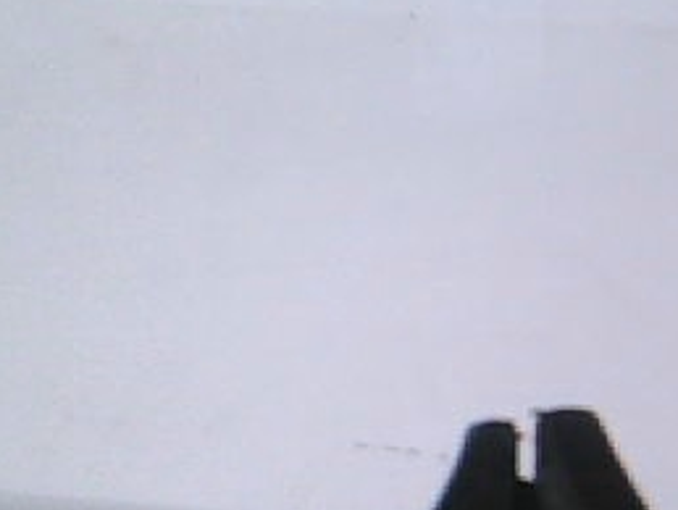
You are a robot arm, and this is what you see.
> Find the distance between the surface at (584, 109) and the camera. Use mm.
285
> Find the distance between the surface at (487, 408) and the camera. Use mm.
273
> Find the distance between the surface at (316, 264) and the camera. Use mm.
289
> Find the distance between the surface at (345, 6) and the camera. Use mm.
303
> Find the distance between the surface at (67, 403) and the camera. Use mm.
293
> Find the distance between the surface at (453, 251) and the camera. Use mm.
283
